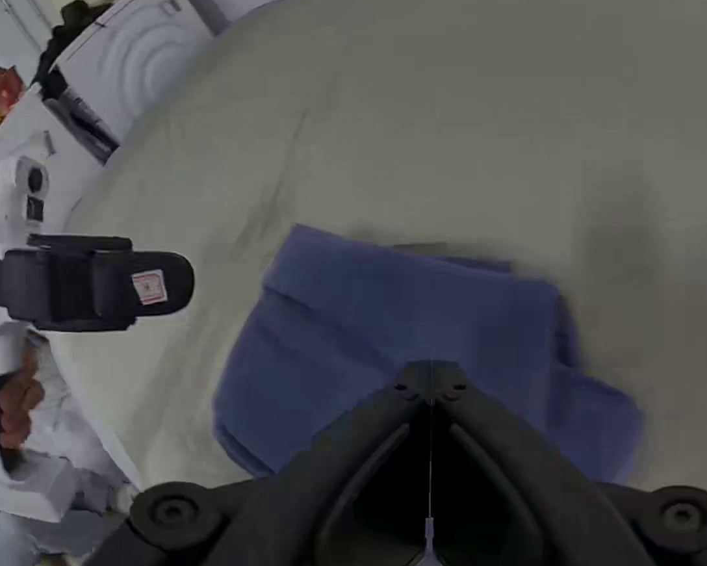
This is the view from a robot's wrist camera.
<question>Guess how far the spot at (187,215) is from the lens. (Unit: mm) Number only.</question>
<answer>464</answer>
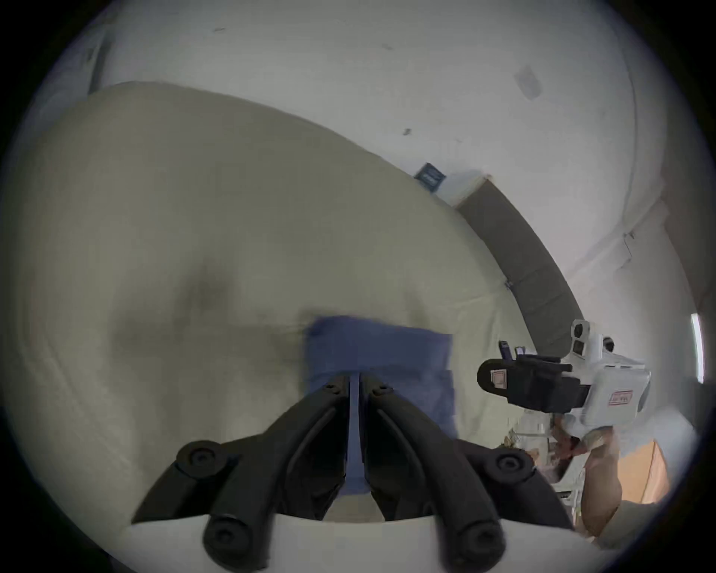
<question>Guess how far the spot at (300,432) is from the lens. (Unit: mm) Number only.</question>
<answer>60</answer>
